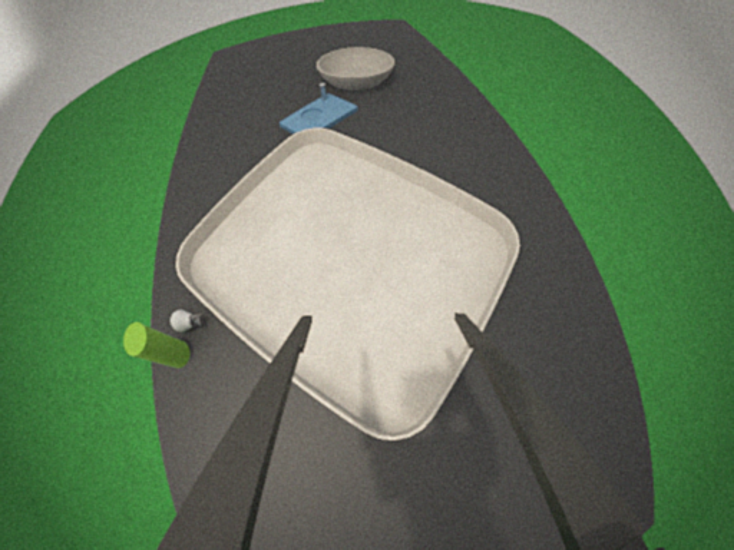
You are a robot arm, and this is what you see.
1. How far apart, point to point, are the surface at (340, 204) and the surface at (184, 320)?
9.1 inches
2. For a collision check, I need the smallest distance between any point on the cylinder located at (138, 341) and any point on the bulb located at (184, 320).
0.3 inches
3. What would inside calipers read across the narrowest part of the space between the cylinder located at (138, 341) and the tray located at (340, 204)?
2.1 inches
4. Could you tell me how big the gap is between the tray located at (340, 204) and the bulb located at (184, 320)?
0.5 inches
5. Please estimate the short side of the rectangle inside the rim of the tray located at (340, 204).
10.7 inches
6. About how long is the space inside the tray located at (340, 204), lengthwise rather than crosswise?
12.9 inches
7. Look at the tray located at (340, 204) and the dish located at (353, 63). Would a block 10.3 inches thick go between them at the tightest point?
no
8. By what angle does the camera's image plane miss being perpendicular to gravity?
24 degrees
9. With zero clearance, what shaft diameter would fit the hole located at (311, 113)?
1.4 inches
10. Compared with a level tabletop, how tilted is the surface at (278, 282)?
0 degrees
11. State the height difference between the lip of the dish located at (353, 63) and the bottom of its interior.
1.5 inches
